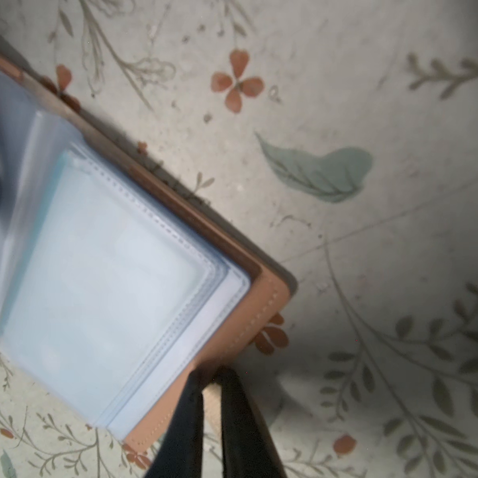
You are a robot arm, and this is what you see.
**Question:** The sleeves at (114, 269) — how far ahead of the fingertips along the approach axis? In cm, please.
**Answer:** 1.1

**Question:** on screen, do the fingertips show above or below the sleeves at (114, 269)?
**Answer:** below

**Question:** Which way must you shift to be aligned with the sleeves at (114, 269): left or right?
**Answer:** left

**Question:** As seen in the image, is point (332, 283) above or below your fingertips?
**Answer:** above

